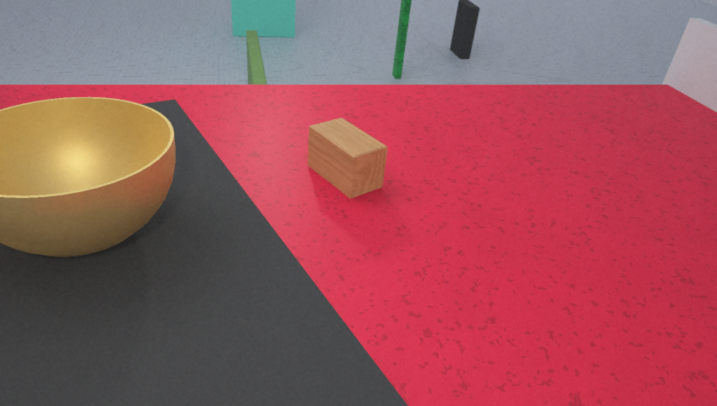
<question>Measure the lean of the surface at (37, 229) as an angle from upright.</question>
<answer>around 12°</answer>
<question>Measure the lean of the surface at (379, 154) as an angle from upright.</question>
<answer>around 1°</answer>
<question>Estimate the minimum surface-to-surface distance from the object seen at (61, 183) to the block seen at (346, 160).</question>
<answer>around 156 millimeters</answer>
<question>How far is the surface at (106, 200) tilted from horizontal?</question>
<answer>around 88°</answer>
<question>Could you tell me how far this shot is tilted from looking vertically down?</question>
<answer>around 56°</answer>
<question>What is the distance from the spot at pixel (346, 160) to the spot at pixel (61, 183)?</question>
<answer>around 274 millimeters</answer>
